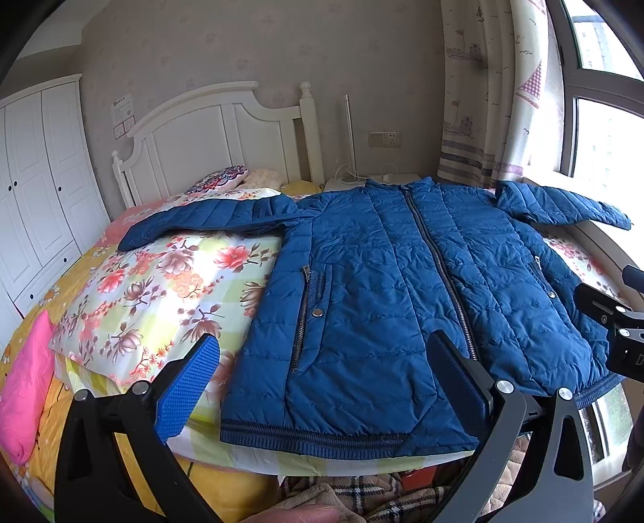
camera depth of pixel <404, 402>: 7 inches
depth to pixel <184, 230>: 19 inches
pixel <265, 373> observed depth: 9 inches
less depth (pixel <369, 254> vs pixel <378, 423>): pixel <378, 423>
estimated depth of pixel <378, 202>: 22 inches
pixel <378, 202> distance from pixel <184, 230>: 18 inches
